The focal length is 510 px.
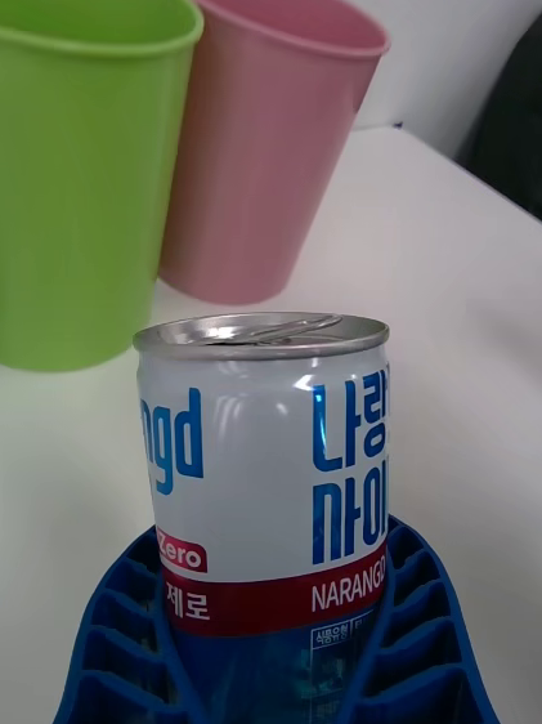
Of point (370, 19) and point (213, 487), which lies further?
point (370, 19)

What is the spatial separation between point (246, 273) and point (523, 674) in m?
0.348

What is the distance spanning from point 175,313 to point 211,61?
19.7cm

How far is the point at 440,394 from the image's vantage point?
454 mm

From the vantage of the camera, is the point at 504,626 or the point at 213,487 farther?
the point at 504,626

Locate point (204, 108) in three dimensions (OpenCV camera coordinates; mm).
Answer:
(-44, -165, 330)

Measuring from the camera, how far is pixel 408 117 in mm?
827

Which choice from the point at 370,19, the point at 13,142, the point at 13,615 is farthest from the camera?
the point at 370,19

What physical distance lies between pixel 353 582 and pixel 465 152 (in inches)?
44.42

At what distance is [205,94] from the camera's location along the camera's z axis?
324 millimetres

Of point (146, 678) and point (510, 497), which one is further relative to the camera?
point (510, 497)

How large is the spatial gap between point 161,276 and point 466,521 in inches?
12.70

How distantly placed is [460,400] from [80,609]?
346mm

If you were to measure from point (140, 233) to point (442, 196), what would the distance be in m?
0.547

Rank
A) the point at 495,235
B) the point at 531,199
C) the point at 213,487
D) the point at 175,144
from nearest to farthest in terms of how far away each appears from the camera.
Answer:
the point at 213,487
the point at 175,144
the point at 495,235
the point at 531,199

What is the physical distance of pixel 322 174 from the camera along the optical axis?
39.1 cm

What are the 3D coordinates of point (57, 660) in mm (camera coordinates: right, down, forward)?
(-108, 151, 254)

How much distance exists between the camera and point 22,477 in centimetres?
31.1

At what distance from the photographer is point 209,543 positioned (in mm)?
92

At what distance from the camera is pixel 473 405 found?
0.457m

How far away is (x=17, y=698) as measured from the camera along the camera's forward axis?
0.241 metres

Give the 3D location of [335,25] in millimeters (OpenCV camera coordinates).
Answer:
(51, -266, 396)

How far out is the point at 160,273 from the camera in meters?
0.454
